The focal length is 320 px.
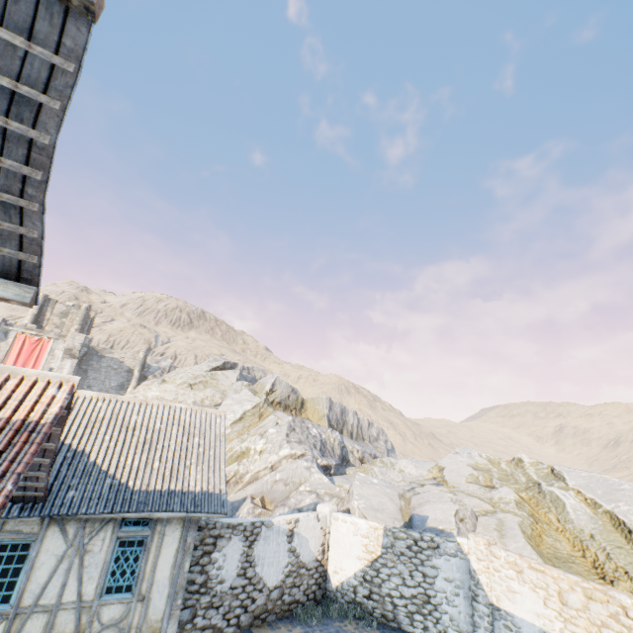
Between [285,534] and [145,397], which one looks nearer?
[285,534]

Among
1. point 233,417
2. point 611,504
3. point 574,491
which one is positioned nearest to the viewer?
point 611,504

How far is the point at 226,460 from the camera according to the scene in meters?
24.2

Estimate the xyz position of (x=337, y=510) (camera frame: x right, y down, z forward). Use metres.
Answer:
(0.91, 8.33, 13.57)

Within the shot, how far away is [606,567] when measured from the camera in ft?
36.2

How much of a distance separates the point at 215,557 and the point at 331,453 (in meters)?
18.5

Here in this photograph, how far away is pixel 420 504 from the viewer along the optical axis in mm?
14883

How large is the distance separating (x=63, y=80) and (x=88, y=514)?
363 inches

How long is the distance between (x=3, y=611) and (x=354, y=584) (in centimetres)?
1042

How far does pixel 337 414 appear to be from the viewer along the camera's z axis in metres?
35.7

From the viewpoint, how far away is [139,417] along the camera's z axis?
35.1ft

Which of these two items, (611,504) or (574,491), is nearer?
(611,504)

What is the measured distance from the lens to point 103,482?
8.61 metres

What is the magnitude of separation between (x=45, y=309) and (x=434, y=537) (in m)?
48.9

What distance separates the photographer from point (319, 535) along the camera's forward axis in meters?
12.7

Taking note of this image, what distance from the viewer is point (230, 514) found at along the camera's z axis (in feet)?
63.4

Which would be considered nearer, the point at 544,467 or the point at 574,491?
the point at 574,491

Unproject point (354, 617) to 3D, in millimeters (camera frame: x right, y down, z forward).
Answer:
(1369, 10831, 11383)

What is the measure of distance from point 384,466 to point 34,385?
996 inches

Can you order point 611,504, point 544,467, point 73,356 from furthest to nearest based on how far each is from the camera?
point 73,356 → point 544,467 → point 611,504

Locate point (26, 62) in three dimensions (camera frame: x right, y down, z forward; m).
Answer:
(-3.27, -2.86, 3.56)

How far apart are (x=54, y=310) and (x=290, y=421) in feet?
118

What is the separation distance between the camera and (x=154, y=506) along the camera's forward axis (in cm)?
866
